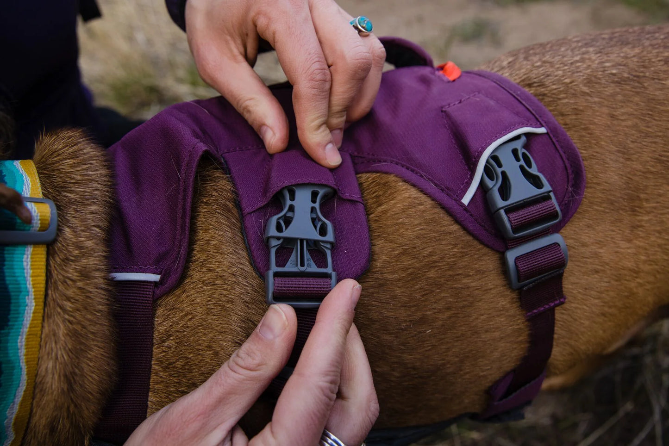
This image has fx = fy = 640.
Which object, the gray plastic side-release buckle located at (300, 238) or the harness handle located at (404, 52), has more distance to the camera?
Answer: The harness handle.
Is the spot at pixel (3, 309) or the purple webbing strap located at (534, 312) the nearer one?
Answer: The spot at pixel (3, 309).
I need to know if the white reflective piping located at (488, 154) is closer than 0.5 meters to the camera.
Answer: Yes.
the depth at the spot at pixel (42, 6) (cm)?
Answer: Approximately 39.9 centimeters.
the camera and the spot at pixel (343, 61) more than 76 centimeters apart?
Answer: No.
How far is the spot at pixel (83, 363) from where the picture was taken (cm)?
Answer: Approximately 28.1 centimeters.
